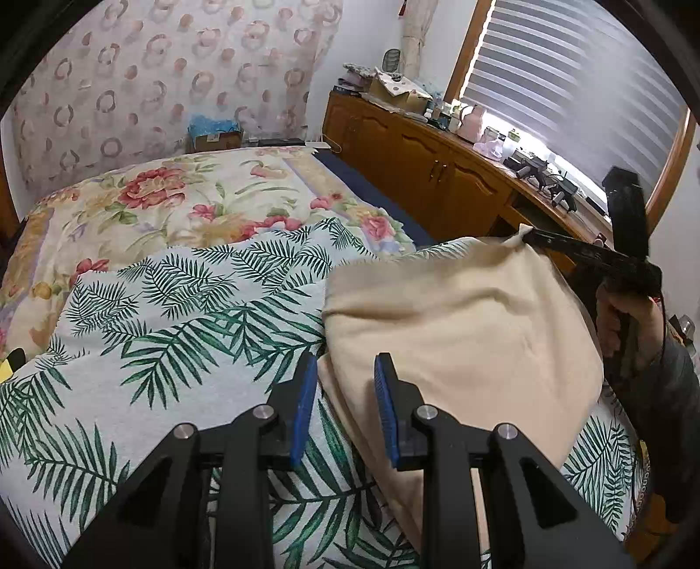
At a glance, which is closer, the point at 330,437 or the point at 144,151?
the point at 330,437

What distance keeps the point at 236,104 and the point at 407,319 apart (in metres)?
1.816

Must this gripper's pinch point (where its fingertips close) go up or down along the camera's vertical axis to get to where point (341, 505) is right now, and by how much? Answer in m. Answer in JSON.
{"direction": "down", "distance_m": 0.076}

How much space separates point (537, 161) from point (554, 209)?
1.043 feet

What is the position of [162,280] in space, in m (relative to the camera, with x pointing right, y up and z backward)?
(-0.366, 0.021, -0.438)

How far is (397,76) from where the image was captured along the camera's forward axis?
1387 millimetres

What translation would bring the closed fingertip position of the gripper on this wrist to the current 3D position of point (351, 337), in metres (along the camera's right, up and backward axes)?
(0.002, 0.008, -0.026)

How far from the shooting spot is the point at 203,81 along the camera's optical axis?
3.499ft

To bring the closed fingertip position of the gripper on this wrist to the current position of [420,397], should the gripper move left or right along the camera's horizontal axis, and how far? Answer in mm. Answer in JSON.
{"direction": "right", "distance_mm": 26}

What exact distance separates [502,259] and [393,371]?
17.9 centimetres

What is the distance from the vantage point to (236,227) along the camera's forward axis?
2.097 feet

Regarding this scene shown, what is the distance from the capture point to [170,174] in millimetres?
761

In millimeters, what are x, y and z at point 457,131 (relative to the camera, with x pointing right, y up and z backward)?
(631, 917, -1260)

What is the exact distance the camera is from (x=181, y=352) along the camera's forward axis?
5.63 inches

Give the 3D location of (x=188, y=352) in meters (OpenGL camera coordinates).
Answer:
(-0.101, -0.038, -0.145)

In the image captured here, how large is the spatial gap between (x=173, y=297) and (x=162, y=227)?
0.945 ft

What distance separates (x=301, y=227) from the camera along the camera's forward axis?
674mm

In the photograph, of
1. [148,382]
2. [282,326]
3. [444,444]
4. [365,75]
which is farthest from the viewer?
[365,75]

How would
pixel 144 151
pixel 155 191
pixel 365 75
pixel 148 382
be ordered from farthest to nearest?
pixel 365 75 → pixel 144 151 → pixel 155 191 → pixel 148 382

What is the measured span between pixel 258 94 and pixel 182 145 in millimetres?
589

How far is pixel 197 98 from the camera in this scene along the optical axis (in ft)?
3.685

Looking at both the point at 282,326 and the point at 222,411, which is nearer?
the point at 222,411

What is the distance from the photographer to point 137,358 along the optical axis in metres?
0.129

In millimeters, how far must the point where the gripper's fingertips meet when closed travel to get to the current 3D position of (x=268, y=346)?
60

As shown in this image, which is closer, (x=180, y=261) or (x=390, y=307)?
(x=390, y=307)

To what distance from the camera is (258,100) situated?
1.356 metres

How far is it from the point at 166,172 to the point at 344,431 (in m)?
1.066
